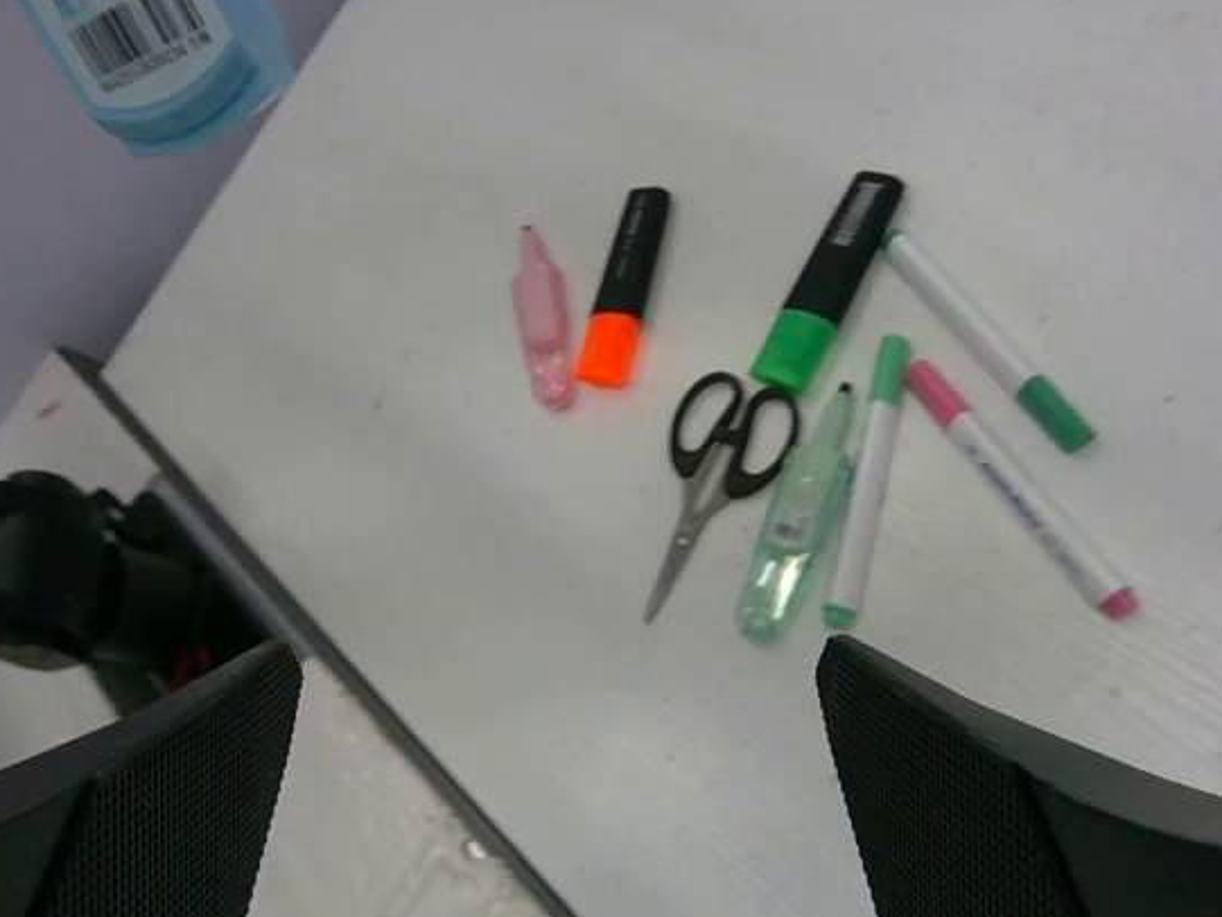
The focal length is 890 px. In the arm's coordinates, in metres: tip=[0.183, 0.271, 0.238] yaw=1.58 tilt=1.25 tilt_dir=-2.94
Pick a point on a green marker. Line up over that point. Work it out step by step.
Green marker: at (802, 335)
Going straight down, the gripper lands at: (860, 743)
Gap right in the image ≈ -0.003 m
Gap up in the image ≈ 0.168 m
Image right, in the arm's axes = (cos(yaw), sin(yaw)) = (cos(1.58), sin(1.58)) = (-0.009, 1.000)
Image up, in the arm's axes = (-sin(yaw), cos(yaw)) = (-1.000, -0.009)
Move = gap right × image right + gap up × image up = -0.003 × (-0.009, 1.000) + 0.168 × (-1.000, -0.009) = (-0.168, -0.005) m
Goal = tip + move = (0.183, 0.271) + (-0.168, -0.005) = (0.015, 0.266) m
Length of the move = √((-0.168)² + (-0.005)²) = 0.168 m
Lined up before moving (within 0.02 m)? 0.168 ≥ 0.02, so no
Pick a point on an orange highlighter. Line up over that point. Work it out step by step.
Orange highlighter: at (617, 315)
Going straight down, the gripper lands at: (860, 743)
Gap right in the image ≈ -0.090 m
Gap up in the image ≈ 0.204 m
Image right, in the arm's axes = (cos(yaw), sin(yaw)) = (cos(1.58), sin(1.58)) = (-0.009, 1.000)
Image up, in the arm's axes = (-sin(yaw), cos(yaw)) = (-1.000, -0.009)
Move = gap right × image right + gap up × image up = -0.090 × (-0.009, 1.000) + 0.204 × (-1.000, -0.009) = (-0.203, -0.092) m
Goal = tip + move = (0.183, 0.271) + (-0.203, -0.092) = (-0.020, 0.179) m
Length of the move = √((-0.203)² + (-0.092)²) = 0.223 m
Lined up before moving (within 0.02 m)? 0.223 ≥ 0.02, so no
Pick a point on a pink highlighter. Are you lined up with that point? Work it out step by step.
Pink highlighter: at (540, 301)
Going straight down, the gripper lands at: (860, 743)
Gap right in the image ≈ -0.134 m
Gap up in the image ≈ 0.225 m
Image right, in the arm's axes = (cos(yaw), sin(yaw)) = (cos(1.58), sin(1.58)) = (-0.009, 1.000)
Image up, in the arm's axes = (-sin(yaw), cos(yaw)) = (-1.000, -0.009)
Move = gap right × image right + gap up × image up = -0.134 × (-0.009, 1.000) + 0.225 × (-1.000, -0.009) = (-0.224, -0.136) m
Goal = tip + move = (0.183, 0.271) + (-0.224, -0.136) = (-0.041, 0.135) m
Length of the move = √((-0.224)² + (-0.136)²) = 0.262 m
Lined up (within 0.02 m)? 0.262 ≥ 0.02, so no
